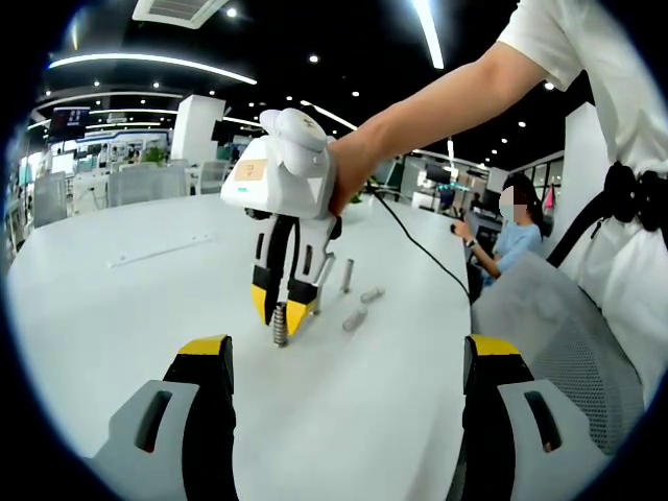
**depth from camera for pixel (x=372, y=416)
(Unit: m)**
0.160 meters

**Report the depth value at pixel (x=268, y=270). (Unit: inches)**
8.1 inches

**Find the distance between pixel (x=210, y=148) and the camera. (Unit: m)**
4.521 meters

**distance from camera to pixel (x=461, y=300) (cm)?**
40.9 centimeters

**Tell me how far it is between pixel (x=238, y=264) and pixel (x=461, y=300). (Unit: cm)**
45.4 centimeters

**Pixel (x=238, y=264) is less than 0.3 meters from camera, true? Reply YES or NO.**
NO

